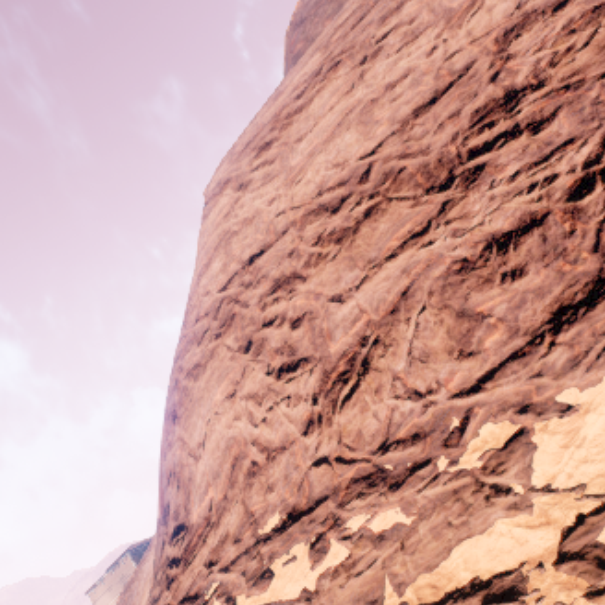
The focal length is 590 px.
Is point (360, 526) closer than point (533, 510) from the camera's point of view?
No

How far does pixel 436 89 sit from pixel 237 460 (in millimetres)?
5006

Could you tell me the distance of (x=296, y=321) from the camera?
6.89 meters

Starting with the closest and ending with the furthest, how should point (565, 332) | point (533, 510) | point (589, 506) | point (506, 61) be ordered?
point (589, 506) < point (533, 510) < point (565, 332) < point (506, 61)

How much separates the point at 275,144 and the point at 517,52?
17.3 ft

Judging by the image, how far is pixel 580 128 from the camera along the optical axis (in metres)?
4.99

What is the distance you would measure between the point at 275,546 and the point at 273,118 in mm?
9333

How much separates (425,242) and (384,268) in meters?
0.49

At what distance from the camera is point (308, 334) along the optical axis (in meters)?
6.51

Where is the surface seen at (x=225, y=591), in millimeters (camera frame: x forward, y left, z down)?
(5108, 704, 2592)

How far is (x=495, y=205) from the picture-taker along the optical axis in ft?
17.3

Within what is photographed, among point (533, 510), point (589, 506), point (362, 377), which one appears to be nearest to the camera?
point (589, 506)

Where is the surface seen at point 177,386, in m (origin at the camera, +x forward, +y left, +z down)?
(9.18, 2.03, 1.35)

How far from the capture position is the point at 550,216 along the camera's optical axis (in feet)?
15.1

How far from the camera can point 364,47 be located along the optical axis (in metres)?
10.2

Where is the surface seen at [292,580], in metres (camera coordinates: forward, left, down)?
(4.18, 0.09, 2.00)

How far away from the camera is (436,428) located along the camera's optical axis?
428 cm

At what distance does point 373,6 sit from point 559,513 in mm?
10524

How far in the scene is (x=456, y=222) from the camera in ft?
18.4

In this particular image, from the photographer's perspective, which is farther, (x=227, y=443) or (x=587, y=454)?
(x=227, y=443)

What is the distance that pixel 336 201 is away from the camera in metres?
7.90

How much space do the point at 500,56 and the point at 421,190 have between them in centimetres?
170

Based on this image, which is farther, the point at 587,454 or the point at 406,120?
the point at 406,120
